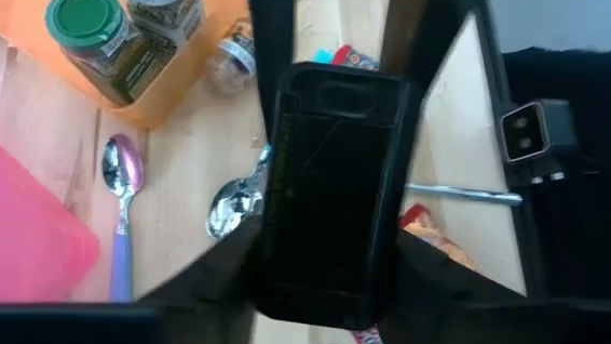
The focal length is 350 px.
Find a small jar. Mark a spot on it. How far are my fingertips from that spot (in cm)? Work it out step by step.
Where the fingertips would meet: pixel (310, 227), depth ≈ 11.0 cm
Small jar: pixel (106, 48), depth ≈ 21.1 cm
Ahead = object depth - fingertip depth = 21.1 - 11.0 = 10.1 cm
Right of the fingertips ≈ -11.5 cm
Down from the fingertips ≈ -9.1 cm
Total distance = √(ahead² + right² + down²) = √(10.1² + (-11.5)² + (-9.1)²) = 17.8 cm
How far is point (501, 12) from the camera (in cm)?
36.1
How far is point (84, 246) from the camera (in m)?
0.279
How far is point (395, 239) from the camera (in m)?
0.077
